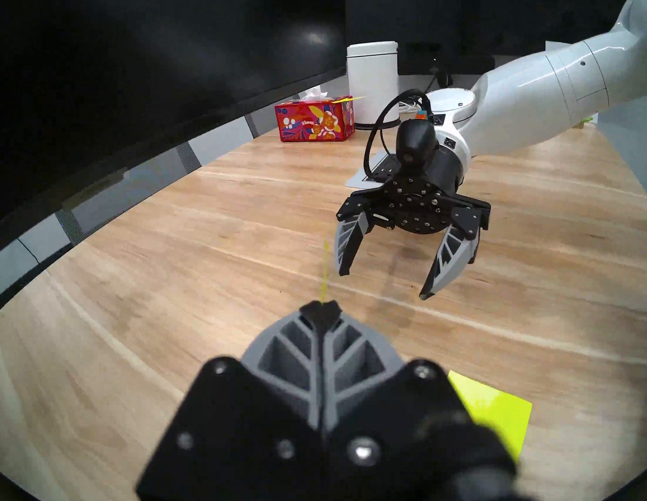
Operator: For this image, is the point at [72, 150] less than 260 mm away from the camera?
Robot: yes
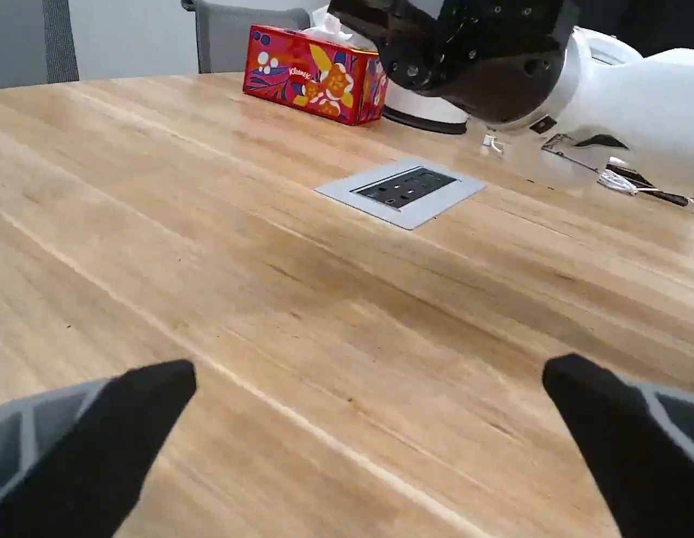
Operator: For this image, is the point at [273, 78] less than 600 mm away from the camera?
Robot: no
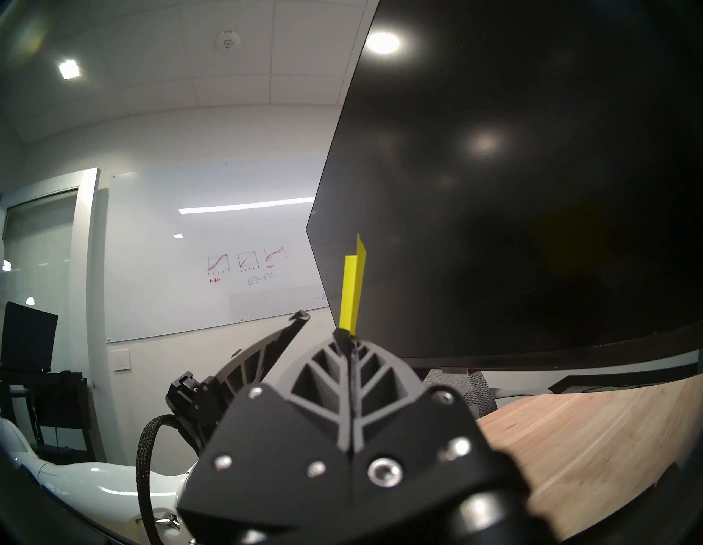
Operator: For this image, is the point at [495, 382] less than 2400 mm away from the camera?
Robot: yes
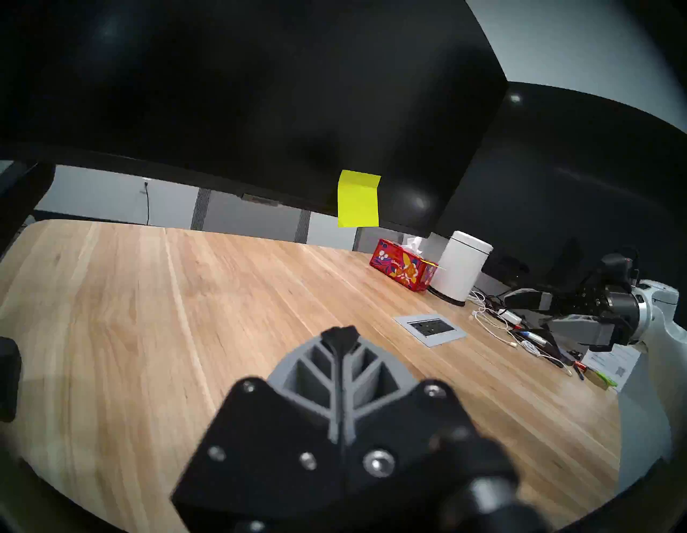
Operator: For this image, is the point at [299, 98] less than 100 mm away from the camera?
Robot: no
